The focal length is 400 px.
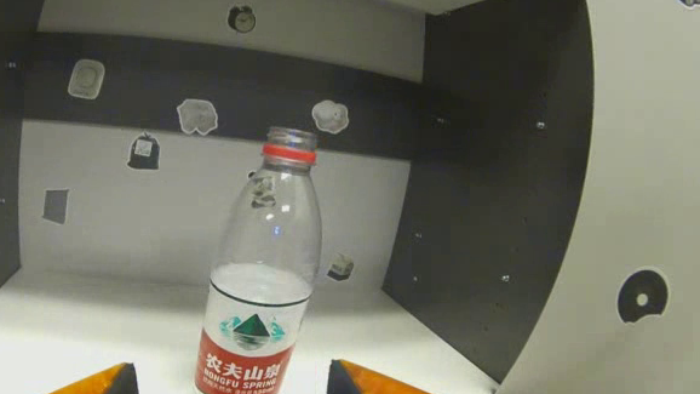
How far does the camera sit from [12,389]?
16.2cm

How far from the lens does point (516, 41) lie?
0.353 m

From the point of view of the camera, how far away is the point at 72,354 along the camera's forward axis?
234 millimetres

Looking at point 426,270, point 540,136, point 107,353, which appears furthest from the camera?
point 426,270

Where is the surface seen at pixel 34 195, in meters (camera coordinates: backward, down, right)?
(-0.329, 0.002, -0.349)

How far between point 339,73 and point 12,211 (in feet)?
1.419

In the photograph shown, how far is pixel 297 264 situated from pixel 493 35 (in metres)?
0.359

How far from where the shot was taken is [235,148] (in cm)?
42.0

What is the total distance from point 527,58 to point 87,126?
1.549 feet

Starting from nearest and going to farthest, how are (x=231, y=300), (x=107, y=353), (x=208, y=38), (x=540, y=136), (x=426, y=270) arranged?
1. (x=231, y=300)
2. (x=107, y=353)
3. (x=540, y=136)
4. (x=208, y=38)
5. (x=426, y=270)

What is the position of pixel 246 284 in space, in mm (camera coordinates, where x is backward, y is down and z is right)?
(-194, 53, -53)

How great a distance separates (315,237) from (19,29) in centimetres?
37.6

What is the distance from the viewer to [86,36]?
0.320 meters

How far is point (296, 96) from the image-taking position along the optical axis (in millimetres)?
437

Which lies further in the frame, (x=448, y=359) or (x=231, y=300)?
(x=448, y=359)

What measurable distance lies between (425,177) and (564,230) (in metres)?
0.225

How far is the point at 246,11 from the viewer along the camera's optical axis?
15.50 inches

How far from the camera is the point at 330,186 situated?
1.565 ft

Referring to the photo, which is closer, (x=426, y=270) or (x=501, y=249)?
(x=501, y=249)

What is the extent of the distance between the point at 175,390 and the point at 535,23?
489 mm

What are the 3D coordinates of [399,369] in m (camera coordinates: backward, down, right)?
(-0.339, 0.184, 0.058)

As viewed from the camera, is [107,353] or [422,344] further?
[422,344]

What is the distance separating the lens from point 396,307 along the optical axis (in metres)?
0.484
